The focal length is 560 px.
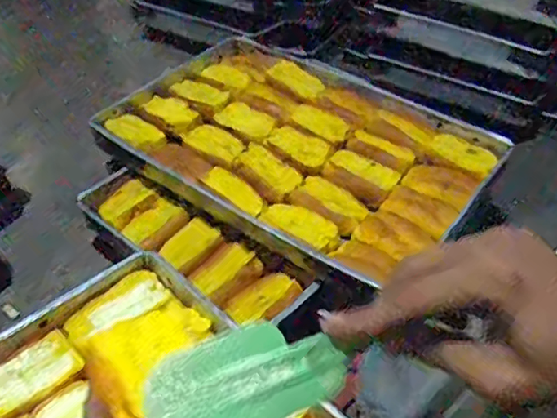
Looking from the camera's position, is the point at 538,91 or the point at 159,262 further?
the point at 538,91

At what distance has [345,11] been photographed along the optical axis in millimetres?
1351

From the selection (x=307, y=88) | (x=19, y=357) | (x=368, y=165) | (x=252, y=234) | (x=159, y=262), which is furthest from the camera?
(x=307, y=88)

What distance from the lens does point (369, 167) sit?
36.67 inches

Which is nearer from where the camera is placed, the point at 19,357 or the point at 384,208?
the point at 19,357

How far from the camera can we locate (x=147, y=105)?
1.050 meters

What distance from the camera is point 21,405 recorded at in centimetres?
55.9

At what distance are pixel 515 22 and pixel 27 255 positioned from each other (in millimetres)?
1058

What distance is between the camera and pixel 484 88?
4.158ft

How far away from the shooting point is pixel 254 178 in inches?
35.95

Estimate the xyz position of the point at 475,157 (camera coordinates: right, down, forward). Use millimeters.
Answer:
(342, -88, 966)

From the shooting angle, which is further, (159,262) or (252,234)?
(252,234)

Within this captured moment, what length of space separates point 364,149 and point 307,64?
11.85 inches

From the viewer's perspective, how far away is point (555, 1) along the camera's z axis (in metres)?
1.065

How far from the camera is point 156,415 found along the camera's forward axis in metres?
0.239

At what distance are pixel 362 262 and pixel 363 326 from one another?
549mm

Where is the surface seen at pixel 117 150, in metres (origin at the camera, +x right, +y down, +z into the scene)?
(-0.280, -0.102, 0.973)

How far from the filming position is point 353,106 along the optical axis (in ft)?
3.470

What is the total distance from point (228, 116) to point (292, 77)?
0.614 feet

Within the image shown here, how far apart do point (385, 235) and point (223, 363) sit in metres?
0.616

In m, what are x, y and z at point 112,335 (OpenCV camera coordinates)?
(-0.182, 0.138, 0.610)

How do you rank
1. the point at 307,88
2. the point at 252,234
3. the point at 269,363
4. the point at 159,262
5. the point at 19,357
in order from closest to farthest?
the point at 269,363
the point at 19,357
the point at 159,262
the point at 252,234
the point at 307,88

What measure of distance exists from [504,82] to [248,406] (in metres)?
1.163
